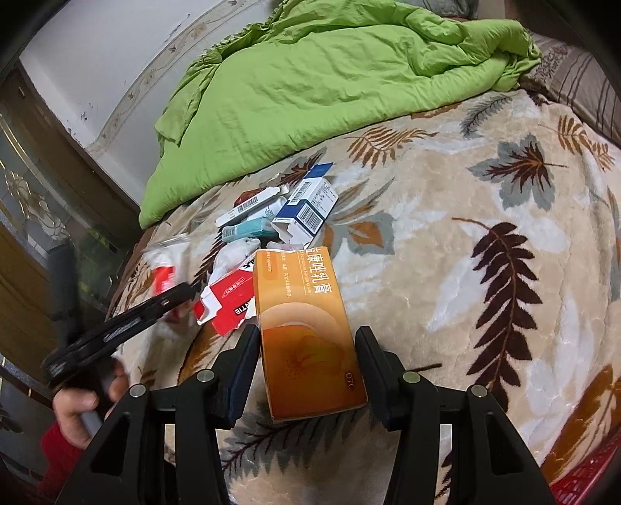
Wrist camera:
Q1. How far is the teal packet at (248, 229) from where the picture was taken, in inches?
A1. Close to 10.8 in.

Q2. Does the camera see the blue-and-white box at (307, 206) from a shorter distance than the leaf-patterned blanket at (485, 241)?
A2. no

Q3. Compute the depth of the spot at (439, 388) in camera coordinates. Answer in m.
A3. Looks like 0.070 m.

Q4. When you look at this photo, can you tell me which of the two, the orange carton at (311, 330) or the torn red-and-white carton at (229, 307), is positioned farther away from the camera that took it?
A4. I think the torn red-and-white carton.

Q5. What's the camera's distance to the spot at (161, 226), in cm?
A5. 64.3 cm.

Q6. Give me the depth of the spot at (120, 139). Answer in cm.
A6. 77.3 cm or so.

